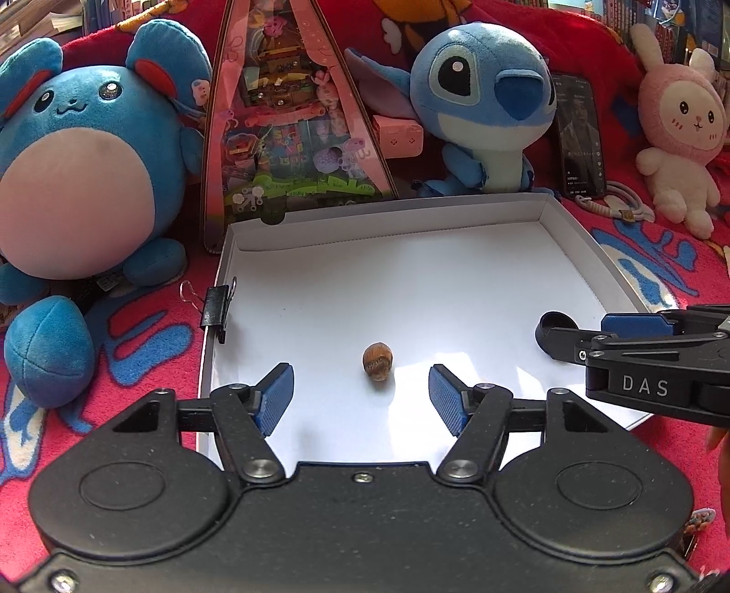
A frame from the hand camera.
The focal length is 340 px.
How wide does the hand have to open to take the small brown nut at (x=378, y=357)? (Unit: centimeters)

1.7 cm

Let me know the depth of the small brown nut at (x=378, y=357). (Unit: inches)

7.5 in

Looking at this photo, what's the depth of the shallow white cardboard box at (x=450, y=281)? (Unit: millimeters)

255 mm

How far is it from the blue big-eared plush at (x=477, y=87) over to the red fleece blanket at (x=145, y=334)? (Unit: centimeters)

31.7 cm

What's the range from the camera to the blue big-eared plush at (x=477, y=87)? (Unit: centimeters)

21.9 cm

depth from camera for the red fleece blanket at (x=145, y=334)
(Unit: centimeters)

21.9 cm

